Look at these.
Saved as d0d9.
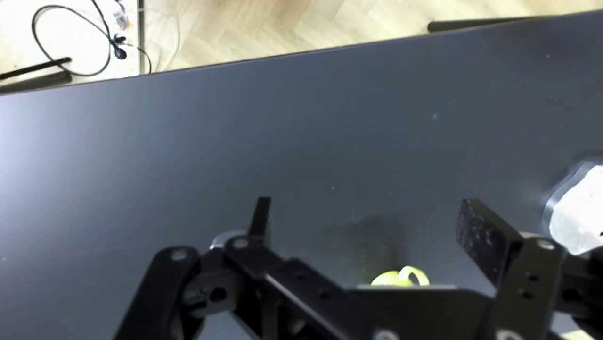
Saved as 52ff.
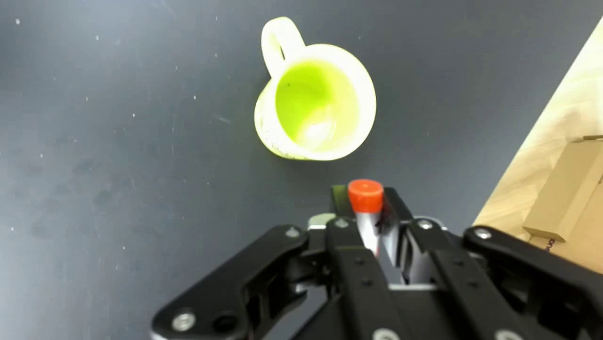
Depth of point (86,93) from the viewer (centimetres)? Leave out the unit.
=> 30.4
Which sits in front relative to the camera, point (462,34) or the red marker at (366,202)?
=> red marker at (366,202)
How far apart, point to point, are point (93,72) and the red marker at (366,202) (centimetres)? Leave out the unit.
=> 28.1
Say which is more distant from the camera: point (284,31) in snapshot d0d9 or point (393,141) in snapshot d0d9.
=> point (284,31) in snapshot d0d9
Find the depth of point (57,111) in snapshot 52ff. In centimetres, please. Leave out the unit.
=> 29.9
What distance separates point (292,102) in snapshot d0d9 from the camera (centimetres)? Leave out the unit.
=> 49.4
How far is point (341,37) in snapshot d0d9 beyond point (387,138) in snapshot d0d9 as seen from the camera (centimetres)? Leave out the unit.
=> 63.0
